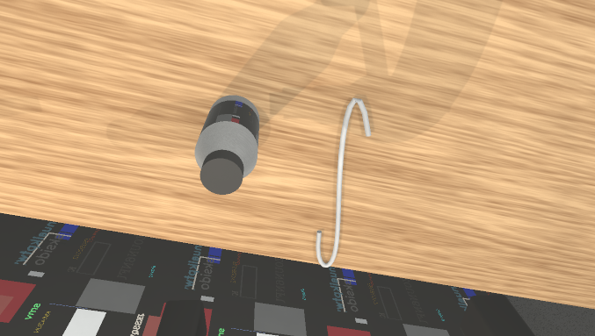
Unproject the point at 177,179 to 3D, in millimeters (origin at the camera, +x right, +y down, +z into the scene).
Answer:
(-126, 12, 369)

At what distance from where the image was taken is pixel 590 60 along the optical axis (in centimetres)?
33.8

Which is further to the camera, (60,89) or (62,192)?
(62,192)

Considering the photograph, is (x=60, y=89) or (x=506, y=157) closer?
(x=60, y=89)

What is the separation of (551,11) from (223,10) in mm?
274

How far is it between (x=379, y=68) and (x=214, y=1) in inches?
6.07

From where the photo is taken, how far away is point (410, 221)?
418mm

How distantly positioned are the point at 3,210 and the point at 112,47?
0.772 ft

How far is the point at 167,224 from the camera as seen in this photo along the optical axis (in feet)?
1.301

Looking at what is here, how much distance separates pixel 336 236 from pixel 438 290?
2.323ft

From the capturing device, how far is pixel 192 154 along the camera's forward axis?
356 mm

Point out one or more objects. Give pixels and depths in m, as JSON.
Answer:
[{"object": "bottle", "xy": [228, 144], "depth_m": 0.256}]

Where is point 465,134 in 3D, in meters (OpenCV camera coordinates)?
(0.166, -0.033, 0.367)

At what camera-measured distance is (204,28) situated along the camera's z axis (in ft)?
0.976

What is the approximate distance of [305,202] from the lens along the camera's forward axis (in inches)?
15.53

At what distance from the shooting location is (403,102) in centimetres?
34.5

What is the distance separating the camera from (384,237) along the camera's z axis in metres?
0.427
